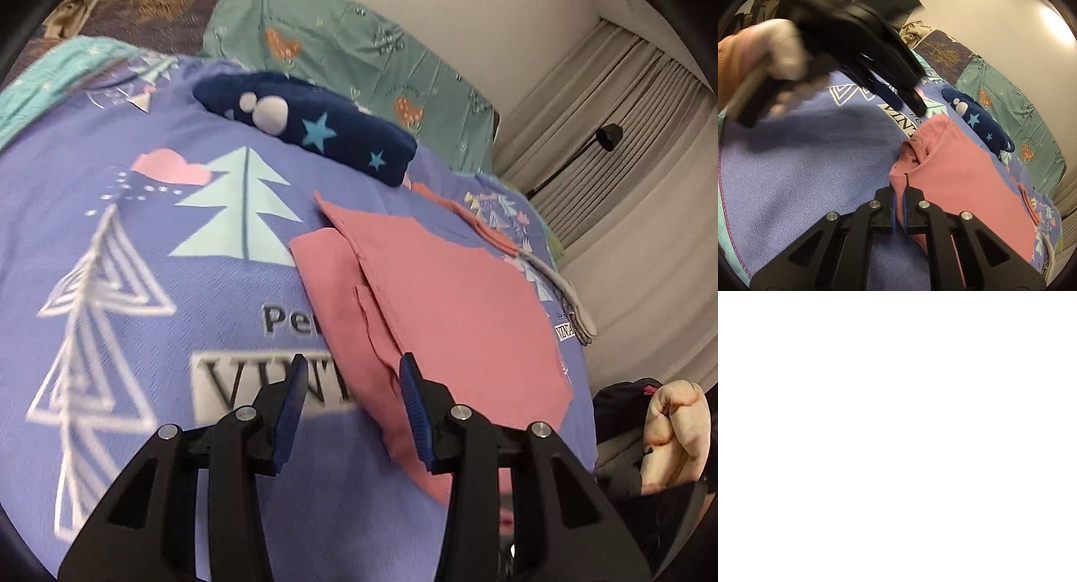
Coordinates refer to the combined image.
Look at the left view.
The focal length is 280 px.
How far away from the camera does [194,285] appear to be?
0.14 meters

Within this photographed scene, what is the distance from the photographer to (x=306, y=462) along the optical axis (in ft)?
0.37

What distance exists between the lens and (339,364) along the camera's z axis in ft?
0.51

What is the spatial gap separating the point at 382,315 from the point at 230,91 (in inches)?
15.82

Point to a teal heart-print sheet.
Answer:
(359, 50)

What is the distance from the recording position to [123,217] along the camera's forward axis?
12.7 centimetres

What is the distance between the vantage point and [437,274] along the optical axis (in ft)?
0.87

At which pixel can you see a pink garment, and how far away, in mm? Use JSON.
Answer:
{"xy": [449, 304], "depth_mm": 243}

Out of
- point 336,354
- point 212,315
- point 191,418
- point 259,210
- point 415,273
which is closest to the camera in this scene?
point 191,418

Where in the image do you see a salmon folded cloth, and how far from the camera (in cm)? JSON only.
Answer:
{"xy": [471, 214], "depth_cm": 48.0}

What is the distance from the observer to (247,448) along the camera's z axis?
0.207 feet

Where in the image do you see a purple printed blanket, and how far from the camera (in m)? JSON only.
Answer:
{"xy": [135, 268], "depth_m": 0.119}

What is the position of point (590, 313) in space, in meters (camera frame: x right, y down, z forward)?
(1.110, 0.101, 0.955)

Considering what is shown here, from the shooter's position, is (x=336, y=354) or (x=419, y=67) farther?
(x=419, y=67)

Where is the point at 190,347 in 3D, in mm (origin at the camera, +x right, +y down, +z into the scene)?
(-80, 27, 116)

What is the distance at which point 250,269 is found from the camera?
0.526ft

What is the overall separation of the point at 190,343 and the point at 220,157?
0.19 meters

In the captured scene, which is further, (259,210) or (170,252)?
(259,210)

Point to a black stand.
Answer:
[606,133]

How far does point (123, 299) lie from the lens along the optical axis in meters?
0.11

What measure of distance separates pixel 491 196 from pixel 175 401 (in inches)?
42.46

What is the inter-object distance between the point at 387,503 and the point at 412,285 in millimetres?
167
